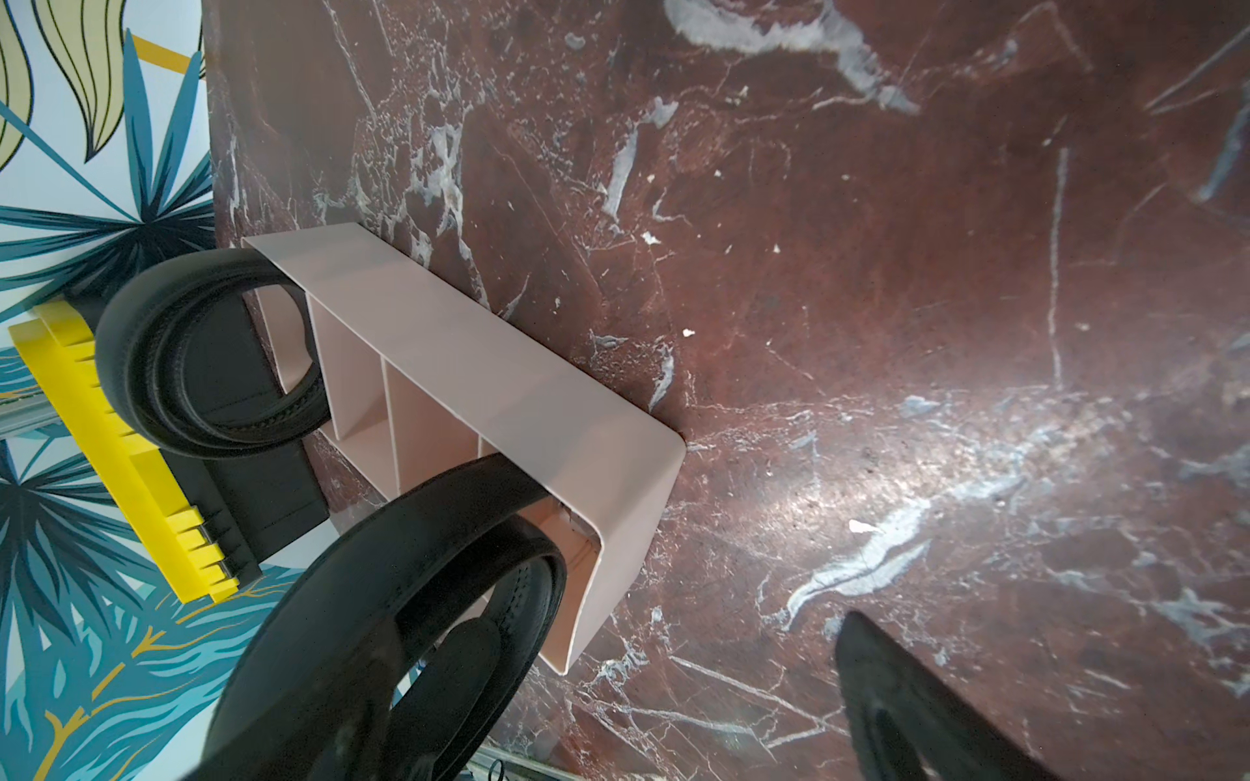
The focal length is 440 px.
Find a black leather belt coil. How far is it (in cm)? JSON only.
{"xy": [150, 321], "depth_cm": 21.6}
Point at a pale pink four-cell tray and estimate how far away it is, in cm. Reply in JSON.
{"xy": [444, 388], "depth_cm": 20.2}
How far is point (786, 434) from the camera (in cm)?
18.1
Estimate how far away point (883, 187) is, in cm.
13.3
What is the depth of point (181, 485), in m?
0.514
